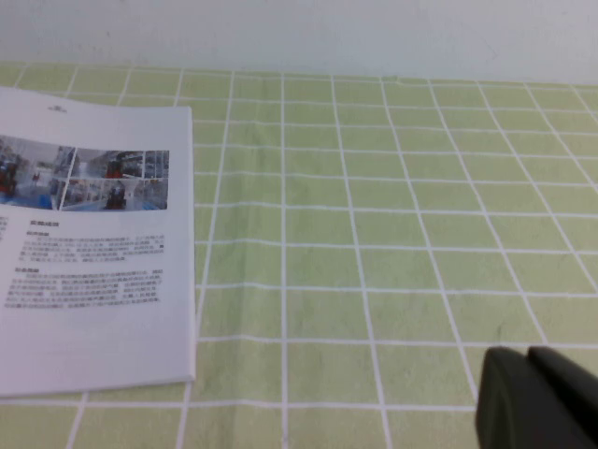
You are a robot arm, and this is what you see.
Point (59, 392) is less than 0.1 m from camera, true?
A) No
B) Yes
A)

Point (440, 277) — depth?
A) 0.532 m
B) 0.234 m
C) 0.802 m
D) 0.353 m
D)

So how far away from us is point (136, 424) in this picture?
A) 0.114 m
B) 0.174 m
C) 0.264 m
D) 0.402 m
C)

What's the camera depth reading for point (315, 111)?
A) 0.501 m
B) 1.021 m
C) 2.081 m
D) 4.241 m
A)

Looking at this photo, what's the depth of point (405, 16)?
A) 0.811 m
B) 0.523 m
B)

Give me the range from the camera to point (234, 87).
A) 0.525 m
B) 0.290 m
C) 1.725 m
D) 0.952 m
A)

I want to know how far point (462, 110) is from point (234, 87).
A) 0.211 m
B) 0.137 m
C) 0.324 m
A)

